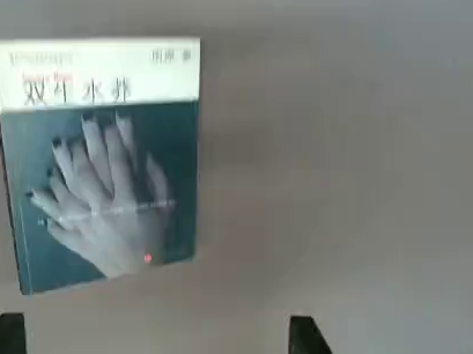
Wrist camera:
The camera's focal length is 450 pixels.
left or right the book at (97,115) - Left
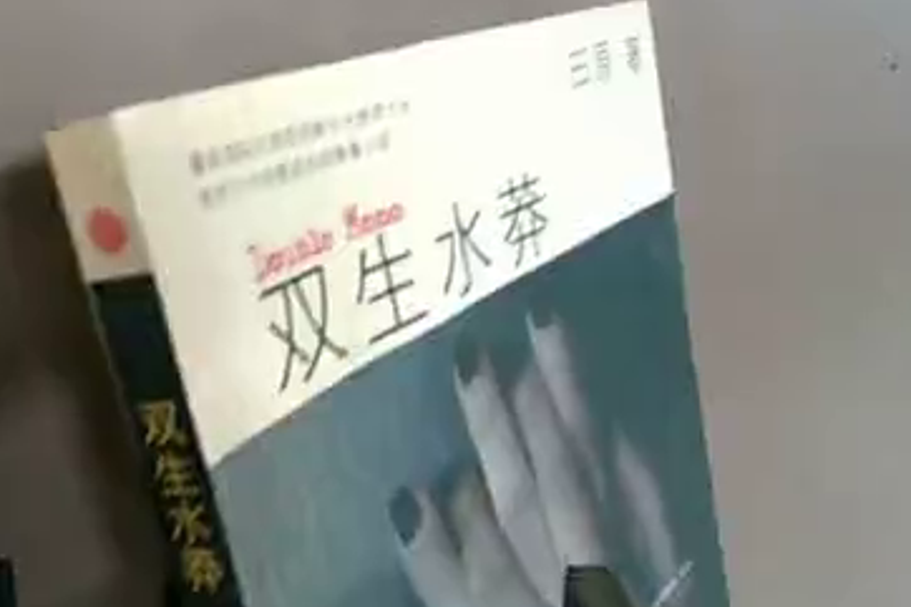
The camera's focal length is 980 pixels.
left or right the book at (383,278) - Right
